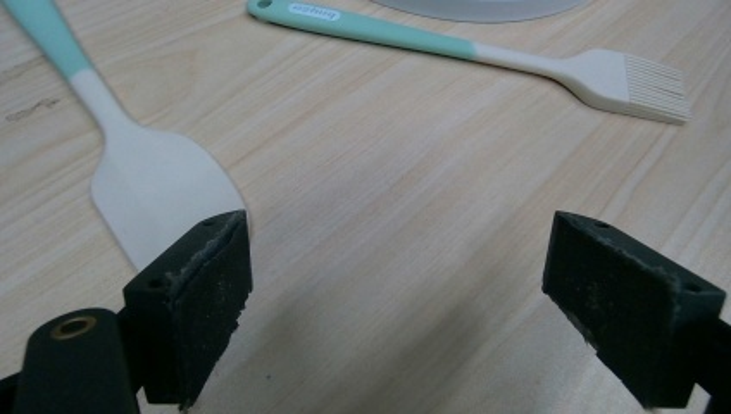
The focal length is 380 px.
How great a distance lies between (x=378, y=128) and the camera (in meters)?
0.153

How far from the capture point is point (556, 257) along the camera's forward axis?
93 mm

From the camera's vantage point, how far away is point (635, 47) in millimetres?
185

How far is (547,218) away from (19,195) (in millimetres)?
192

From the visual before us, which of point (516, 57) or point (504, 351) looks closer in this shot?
point (504, 351)

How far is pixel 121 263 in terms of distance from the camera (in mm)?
124

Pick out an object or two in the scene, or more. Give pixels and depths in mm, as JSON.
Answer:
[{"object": "spatula", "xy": [147, 176], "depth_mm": 137}, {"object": "brush", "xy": [483, 56], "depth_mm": 169}]

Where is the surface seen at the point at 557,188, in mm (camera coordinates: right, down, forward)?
(75, -7, 146)

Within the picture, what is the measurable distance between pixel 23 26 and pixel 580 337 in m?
0.260

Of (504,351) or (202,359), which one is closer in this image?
(202,359)

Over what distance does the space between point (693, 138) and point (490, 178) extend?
9.6 cm

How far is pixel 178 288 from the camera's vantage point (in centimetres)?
6.4

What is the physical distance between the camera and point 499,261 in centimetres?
13.1

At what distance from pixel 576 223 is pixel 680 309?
28 millimetres

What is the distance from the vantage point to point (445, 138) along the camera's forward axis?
0.153m

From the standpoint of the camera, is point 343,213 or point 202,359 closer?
point 202,359

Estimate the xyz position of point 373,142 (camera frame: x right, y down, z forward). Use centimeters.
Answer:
(0.3, -2.6, 15.0)

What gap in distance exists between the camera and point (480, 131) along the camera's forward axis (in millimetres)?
156
